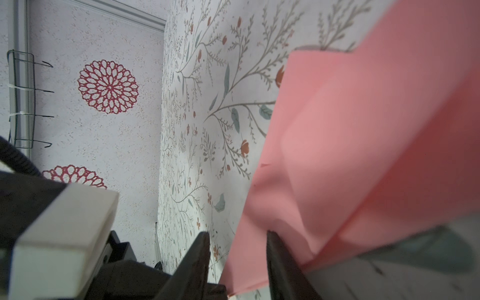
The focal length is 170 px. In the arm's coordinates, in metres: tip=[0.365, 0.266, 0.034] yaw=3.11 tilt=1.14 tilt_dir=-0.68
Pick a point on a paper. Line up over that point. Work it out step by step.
Paper: pixel (350, 156)
Where the gripper would land: (237, 241)
Error right in the image ≈ 0.056 m
Error up in the image ≈ 0.043 m
Image right, in the arm's axes = (cos(yaw), sin(yaw)) = (cos(3.11), sin(3.11)) = (-1.000, 0.032)
Image up, in the arm's axes = (-sin(yaw), cos(yaw)) = (-0.032, -1.000)
Move = error right × image right + error up × image up = 0.056 × (-1.000, 0.032) + 0.043 × (-0.032, -1.000) = (-0.057, -0.041) m
Target = tip + move = (0.365, 0.266) + (-0.057, -0.041) = (0.308, 0.225) m
Distance to move = √((-0.057)² + (-0.041)²) = 0.070 m
Lined up already (within 0.02 m)? 0.070 ≥ 0.02, so no
